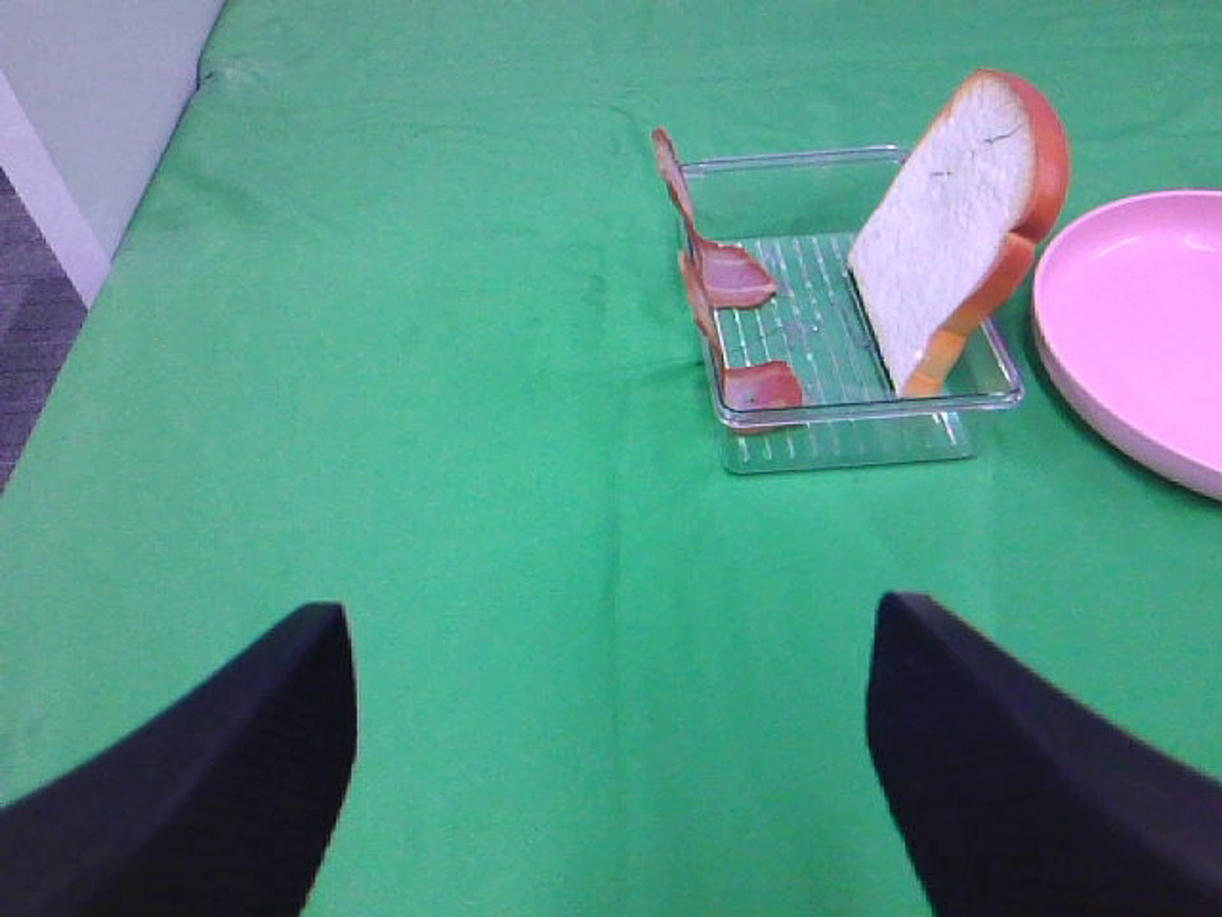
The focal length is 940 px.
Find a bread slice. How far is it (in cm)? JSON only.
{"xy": [944, 249], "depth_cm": 43.9}
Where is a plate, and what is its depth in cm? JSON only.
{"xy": [1127, 295], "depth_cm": 50.3}
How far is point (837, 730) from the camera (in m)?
0.363
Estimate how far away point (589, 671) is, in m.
0.382
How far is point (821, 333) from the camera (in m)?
0.502
